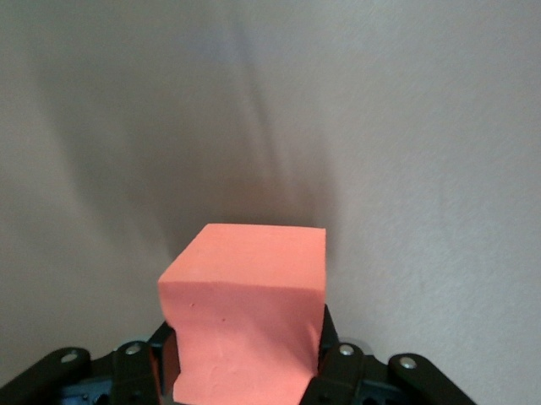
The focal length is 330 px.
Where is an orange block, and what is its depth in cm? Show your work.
Pixel: (243, 291)
Edge pixels: (164, 314), (323, 314)
Apparent size = 323 - 164 = 159 px
True size ≈ 5.7 cm
Distance from the camera = focal length · true size / apparent size = 330 · 5.7 / 159 = 11.8 cm
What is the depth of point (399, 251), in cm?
17.1
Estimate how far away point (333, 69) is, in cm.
15.4
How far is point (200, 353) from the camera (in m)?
0.120
